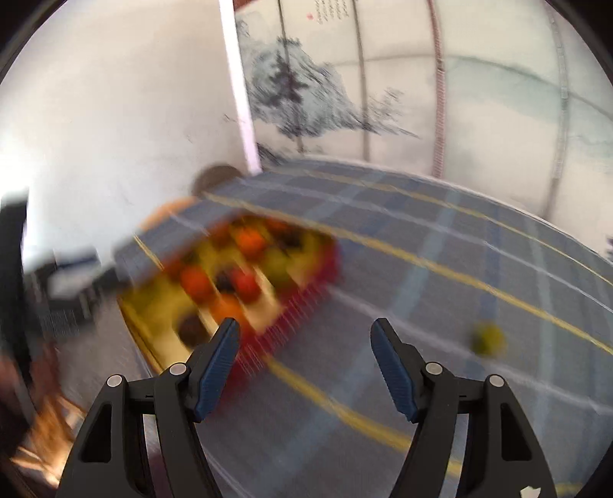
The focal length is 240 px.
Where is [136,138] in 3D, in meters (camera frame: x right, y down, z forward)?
(-1.116, -0.811, 1.117)

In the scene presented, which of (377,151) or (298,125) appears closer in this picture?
(377,151)

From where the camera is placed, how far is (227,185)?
24.70 inches

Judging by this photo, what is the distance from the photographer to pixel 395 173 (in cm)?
57.0

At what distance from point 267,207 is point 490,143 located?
0.808 m

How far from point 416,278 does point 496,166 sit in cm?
74.1

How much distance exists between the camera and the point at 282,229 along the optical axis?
325mm

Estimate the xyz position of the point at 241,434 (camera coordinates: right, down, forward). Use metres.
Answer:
(-0.053, 0.145, 0.152)

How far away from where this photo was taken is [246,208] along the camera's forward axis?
18.91 inches

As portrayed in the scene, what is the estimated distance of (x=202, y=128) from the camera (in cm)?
143.7

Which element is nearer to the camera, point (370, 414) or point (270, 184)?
point (370, 414)

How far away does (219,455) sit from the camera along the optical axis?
0.136 meters

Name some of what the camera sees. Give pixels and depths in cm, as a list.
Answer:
- tin (307,284): 22.7 cm
- green fruit (487,339): 16.1 cm

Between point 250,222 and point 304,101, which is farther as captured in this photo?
point 304,101

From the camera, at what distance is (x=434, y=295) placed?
247 mm

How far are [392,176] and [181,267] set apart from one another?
1.718 feet

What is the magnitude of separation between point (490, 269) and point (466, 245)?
0.201 ft

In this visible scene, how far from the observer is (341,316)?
0.798 ft
